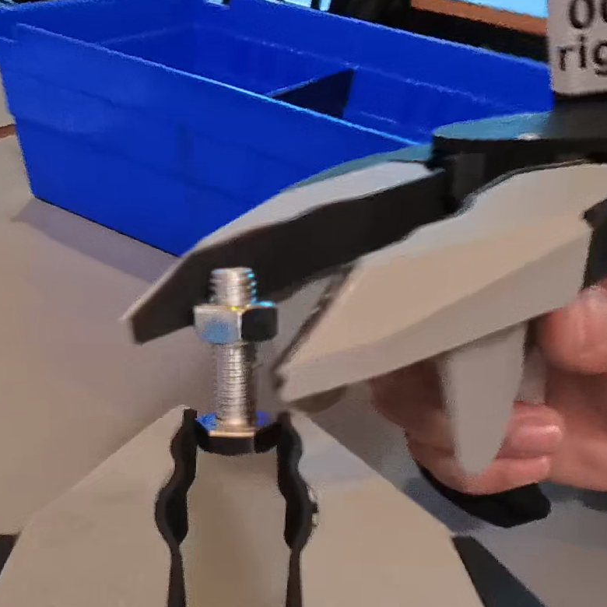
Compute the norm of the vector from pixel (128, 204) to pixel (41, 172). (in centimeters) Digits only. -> 7.3
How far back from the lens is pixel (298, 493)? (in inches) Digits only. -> 4.1
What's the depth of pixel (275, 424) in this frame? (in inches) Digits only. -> 5.1
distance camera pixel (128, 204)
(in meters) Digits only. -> 0.399
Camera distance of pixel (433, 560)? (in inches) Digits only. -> 3.4
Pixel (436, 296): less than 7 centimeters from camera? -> No.
